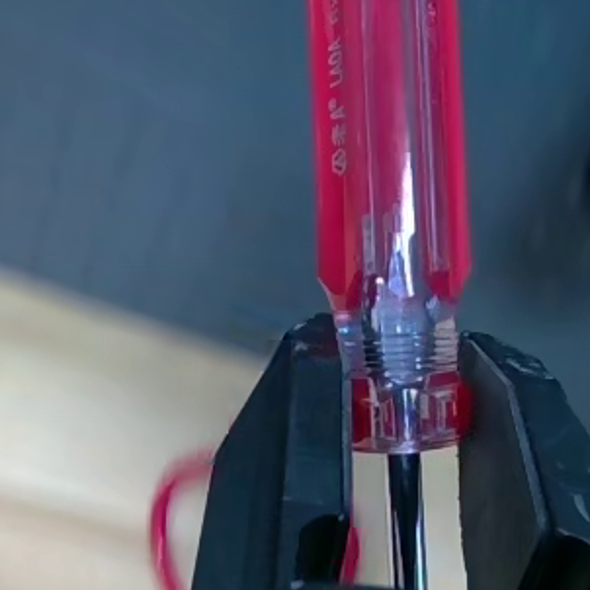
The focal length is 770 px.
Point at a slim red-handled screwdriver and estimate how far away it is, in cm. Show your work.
Pixel: (389, 172)
Endpoints: (319, 228), (465, 222)
Span in pixels = sqrt((465 - 319)**2 + (228 - 222)**2) = 146 px
Real span ~ 2.2 cm
Distance from the camera = focal length * real span / span in pixels = 770 * 2.2 / 146 = 11.6 cm
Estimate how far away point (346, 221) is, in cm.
11.5
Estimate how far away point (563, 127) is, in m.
0.288
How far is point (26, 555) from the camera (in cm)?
29.4
